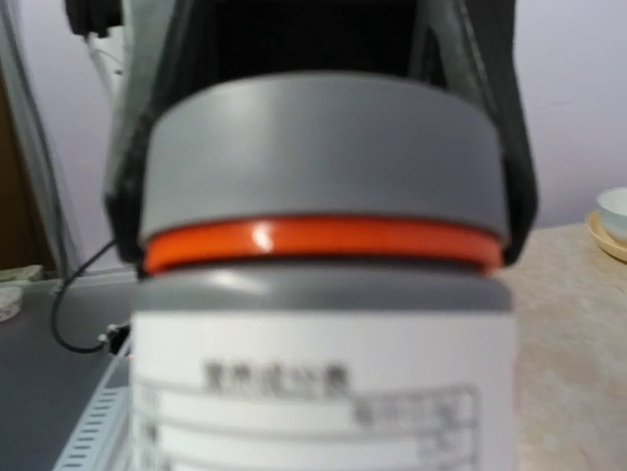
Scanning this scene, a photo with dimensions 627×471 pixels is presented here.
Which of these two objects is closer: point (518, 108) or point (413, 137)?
point (413, 137)

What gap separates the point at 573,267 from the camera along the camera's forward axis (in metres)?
0.580

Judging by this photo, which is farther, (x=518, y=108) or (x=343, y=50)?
(x=343, y=50)

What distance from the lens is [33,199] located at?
0.765 metres

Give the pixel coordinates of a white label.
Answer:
[323,392]

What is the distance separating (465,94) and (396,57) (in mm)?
50

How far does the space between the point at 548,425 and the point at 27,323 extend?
65.3 centimetres

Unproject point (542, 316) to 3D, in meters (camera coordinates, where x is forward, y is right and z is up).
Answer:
(0.498, 0.248, -0.085)

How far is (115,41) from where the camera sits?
430 millimetres

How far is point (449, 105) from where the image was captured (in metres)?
0.055

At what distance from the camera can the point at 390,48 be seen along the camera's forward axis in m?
0.123

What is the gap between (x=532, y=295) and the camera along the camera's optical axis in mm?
537

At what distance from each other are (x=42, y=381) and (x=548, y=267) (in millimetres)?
617

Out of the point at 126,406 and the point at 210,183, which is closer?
the point at 210,183

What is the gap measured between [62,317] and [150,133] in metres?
0.675

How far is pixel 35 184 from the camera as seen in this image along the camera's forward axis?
0.736m

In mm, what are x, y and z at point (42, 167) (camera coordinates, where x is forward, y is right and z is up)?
(729, -420, 108)

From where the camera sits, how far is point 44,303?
2.293 ft
